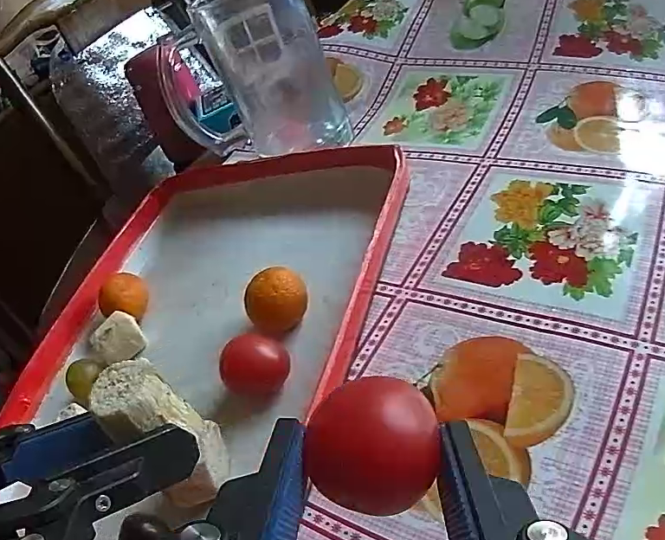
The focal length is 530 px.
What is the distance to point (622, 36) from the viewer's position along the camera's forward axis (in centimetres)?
36.1

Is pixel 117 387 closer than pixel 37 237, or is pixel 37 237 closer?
pixel 117 387

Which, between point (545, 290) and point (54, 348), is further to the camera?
point (54, 348)

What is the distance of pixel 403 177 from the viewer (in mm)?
312

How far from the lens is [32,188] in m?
1.092

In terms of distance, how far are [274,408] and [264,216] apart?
161mm

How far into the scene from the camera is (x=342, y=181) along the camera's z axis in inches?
13.93

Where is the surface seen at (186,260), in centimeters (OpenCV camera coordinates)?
(-10.2, -0.8, 36.5)

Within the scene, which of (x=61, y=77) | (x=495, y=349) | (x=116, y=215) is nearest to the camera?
(x=495, y=349)

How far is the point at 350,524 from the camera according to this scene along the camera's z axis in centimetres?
19.3

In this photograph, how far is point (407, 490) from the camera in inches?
4.20

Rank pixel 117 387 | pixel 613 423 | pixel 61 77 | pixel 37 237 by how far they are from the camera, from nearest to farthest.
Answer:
pixel 117 387, pixel 613 423, pixel 61 77, pixel 37 237

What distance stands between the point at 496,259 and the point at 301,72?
0.644ft

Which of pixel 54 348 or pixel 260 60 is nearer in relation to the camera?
pixel 54 348

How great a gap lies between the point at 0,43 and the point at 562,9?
2.360 feet

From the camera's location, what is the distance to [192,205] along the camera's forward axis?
0.408m

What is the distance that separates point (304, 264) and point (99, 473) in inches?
7.72

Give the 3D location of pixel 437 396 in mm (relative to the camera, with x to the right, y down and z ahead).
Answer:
(45, 55, 224)

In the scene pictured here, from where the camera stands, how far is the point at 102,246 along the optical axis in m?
0.510

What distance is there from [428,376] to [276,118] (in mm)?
236

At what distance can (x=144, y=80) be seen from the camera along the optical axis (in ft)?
1.715

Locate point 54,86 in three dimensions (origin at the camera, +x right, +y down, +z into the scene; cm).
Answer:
(-42.2, -27.8, 69.3)

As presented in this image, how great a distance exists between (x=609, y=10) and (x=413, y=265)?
310mm
